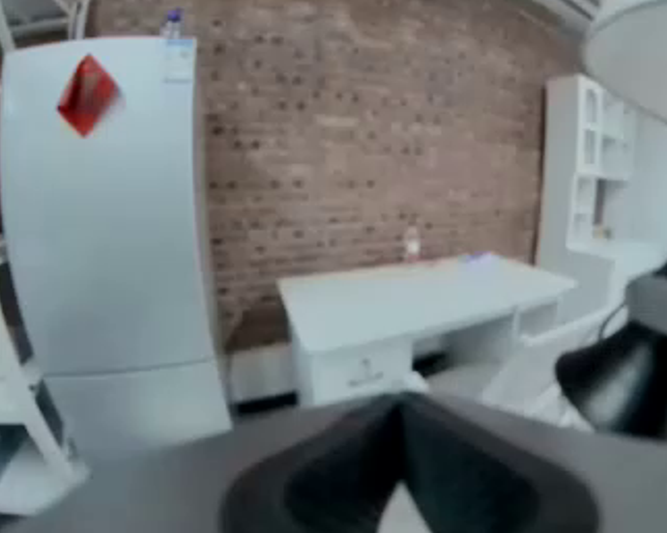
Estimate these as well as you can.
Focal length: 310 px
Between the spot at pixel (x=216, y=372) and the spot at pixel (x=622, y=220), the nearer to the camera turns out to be the spot at pixel (x=216, y=372).
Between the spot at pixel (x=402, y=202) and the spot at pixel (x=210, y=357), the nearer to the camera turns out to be the spot at pixel (x=210, y=357).
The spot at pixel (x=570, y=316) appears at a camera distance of 5.6 feet.
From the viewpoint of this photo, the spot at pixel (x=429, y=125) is 4.9 feet away.
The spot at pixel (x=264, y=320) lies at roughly 5.0 feet from the camera.
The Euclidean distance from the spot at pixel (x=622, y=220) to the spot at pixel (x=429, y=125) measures 6.8 feet.
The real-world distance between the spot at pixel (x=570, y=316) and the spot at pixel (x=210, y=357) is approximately 6.8 feet.
